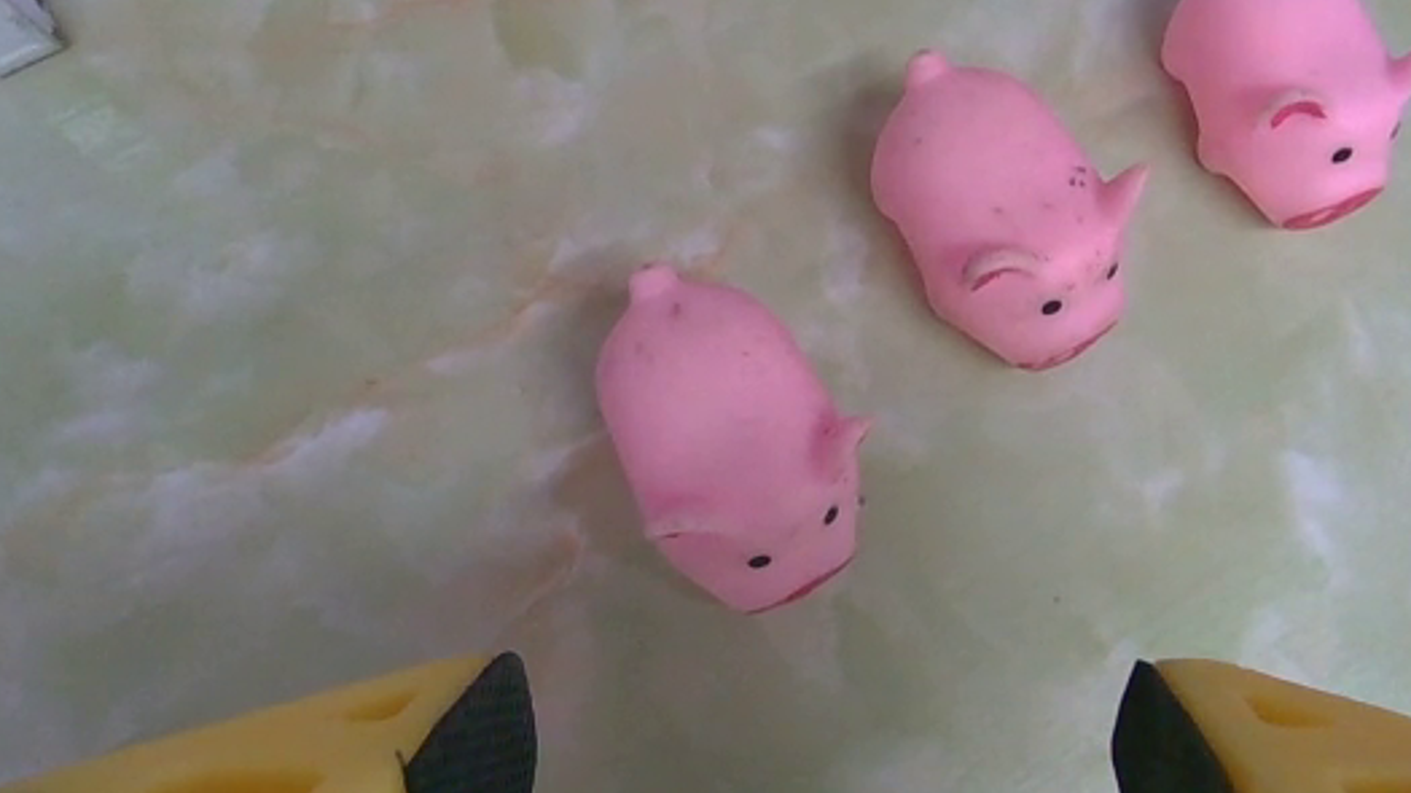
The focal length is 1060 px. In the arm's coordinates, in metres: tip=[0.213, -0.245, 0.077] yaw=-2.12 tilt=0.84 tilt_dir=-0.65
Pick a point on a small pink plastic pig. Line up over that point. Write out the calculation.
Small pink plastic pig: at (1275, 47)
Spot straight below the gripper: (782, 651)
Offset right in the image ≈ 0.073 m
Offset up in the image ≈ 0.092 m
Image right, in the arm's axes = (cos(yaw), sin(yaw)) = (cos(-2.12), sin(-2.12)) = (-0.522, -0.853)
Image up, in the arm's axes = (-sin(yaw), cos(yaw)) = (0.853, -0.522)
Move = offset right × image right + offset up × image up = 0.073 × (-0.522, -0.853) + 0.092 × (0.853, -0.522) = (0.040, -0.110) m
Goal = tip + move = (0.213, -0.245) + (0.040, -0.110) = (0.253, -0.355) m
Length of the move = √(0.040² + (-0.110)²) = 0.117 m
Lined up before moving (within 0.02 m)? 0.117 ≥ 0.02, so no
